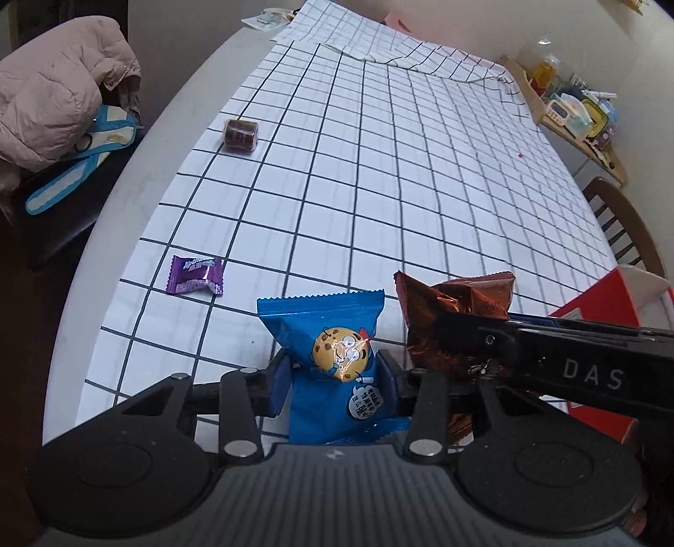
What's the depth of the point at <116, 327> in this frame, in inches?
6.9 inches
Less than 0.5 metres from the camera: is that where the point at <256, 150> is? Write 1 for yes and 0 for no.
1
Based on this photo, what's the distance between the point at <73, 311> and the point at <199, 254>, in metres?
0.109 metres
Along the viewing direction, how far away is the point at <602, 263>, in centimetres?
40.9 centimetres
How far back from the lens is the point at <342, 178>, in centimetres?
30.4 centimetres
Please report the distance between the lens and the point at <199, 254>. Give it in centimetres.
22.0 centimetres
